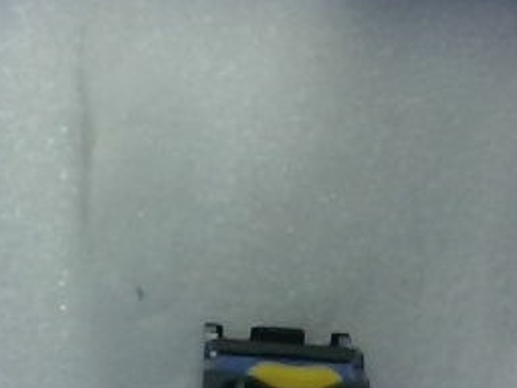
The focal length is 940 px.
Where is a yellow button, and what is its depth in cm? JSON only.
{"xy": [291, 378], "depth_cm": 15.5}
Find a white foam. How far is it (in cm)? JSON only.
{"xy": [483, 170], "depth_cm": 18.3}
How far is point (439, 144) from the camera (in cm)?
18.2
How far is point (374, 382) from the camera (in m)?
0.189
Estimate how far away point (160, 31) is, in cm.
17.7
